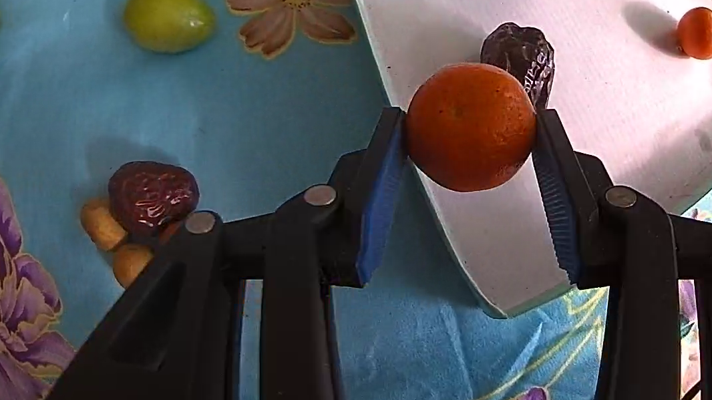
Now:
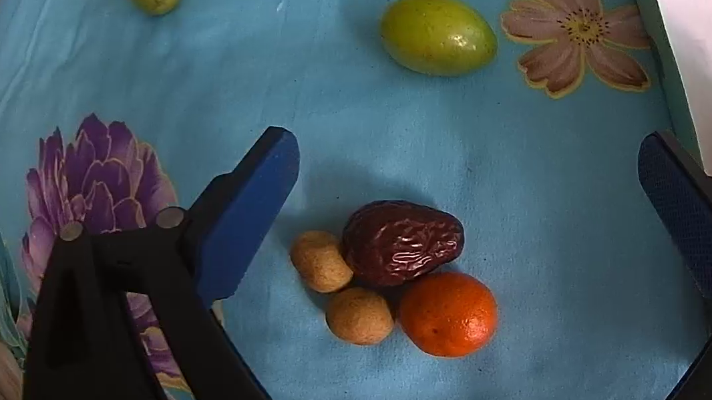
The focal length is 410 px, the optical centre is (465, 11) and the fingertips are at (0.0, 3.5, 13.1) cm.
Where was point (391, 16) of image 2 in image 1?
[129, 7]
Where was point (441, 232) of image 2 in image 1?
[173, 182]
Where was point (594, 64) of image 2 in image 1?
[305, 25]
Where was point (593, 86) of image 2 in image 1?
[302, 44]
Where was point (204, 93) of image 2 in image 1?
[20, 103]
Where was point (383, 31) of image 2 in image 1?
[126, 21]
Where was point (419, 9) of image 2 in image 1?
out of view
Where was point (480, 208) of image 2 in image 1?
[212, 161]
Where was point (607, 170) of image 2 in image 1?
[315, 117]
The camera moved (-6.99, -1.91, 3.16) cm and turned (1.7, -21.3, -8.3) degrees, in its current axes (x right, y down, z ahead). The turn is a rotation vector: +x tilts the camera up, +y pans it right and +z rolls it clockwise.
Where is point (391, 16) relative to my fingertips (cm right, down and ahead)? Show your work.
Match in image 1: (129, 7)
Lens distortion: too large to triangulate
Estimated depth ~ 18.0 cm
Right of the camera = (x - centre x) * depth / focal length = (391 - 465) * 18.0 / 410 = -3.2 cm
Down from the camera = (y - centre y) * depth / focal length = (16 - 11) * 18.0 / 410 = 0.2 cm
From the fingertips = (right, down, depth) - fingertips = (-3.2, 0.2, 18.0) - (0.0, 3.5, 13.1) = (-3.2, -3.3, 4.9) cm
Would closing now pinch that exact spot? no
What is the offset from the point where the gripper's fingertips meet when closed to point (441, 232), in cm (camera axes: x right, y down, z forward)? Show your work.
Match in image 1: (173, 182)
Lens distortion: too large to triangulate
Estimated depth ~ 13.6 cm
Right of the camera ~ -0.9 cm
Down from the camera ~ 8.2 cm
From the fingertips = (right, down, depth) - fingertips = (-0.9, 8.2, 13.6) - (0.0, 3.5, 13.1) = (-0.9, 4.7, 0.5) cm
Would closing now pinch that exact spot? no
